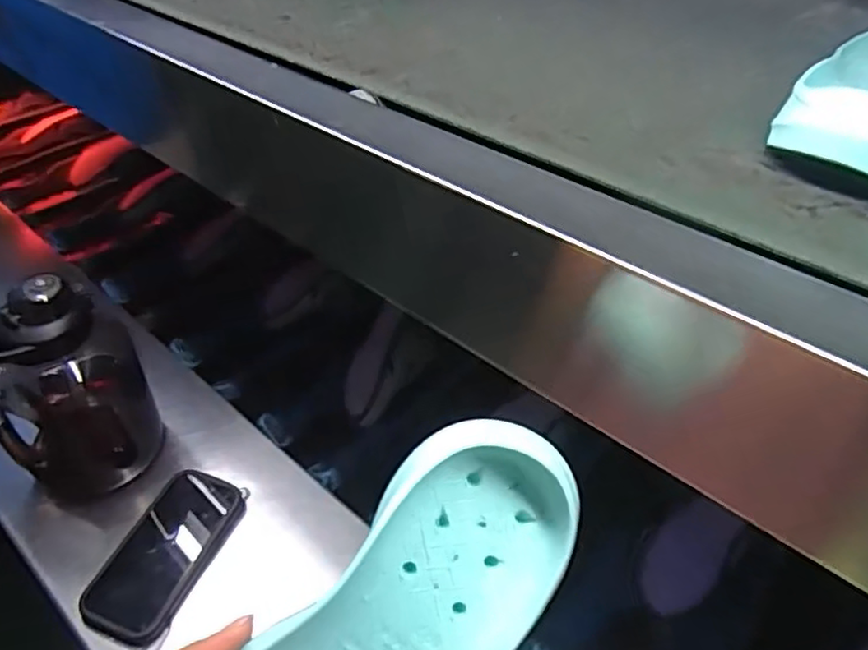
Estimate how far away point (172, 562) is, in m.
0.605
